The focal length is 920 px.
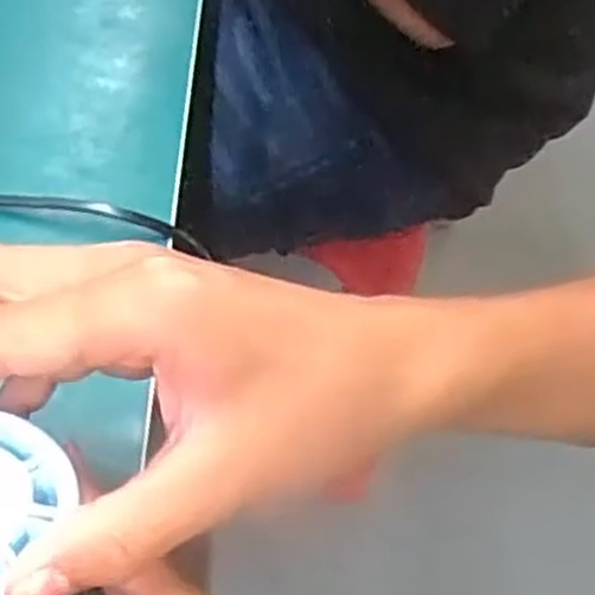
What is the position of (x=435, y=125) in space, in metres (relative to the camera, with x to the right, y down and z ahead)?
(0.109, -0.139, 0.743)

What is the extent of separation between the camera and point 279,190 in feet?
2.528

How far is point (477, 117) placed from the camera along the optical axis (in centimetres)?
75.8

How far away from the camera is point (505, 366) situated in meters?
0.289

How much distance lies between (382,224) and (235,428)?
63.3 cm

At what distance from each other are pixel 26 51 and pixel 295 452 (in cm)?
34.4

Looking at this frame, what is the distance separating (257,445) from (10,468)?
6.9 cm

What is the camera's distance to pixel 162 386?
236 millimetres

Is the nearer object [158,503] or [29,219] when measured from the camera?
[158,503]

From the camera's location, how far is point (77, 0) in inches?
20.43

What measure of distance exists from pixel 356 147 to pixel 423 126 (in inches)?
2.20

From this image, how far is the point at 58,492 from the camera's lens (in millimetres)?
244

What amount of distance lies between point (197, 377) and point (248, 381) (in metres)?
0.013

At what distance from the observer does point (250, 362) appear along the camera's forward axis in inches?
9.28

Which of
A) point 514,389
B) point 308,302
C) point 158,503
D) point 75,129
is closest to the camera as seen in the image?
point 158,503

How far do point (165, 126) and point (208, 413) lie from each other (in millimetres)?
244

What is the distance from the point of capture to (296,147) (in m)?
0.738

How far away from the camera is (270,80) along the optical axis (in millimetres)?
750

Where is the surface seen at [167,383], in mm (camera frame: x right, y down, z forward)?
(-34, 22, 235)

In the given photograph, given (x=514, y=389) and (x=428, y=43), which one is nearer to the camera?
(x=514, y=389)

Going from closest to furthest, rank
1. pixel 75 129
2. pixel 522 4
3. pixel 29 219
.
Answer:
pixel 29 219 < pixel 75 129 < pixel 522 4

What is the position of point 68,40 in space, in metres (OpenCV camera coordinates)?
(-0.129, -0.144, 0.498)

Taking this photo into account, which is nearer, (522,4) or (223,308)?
(223,308)
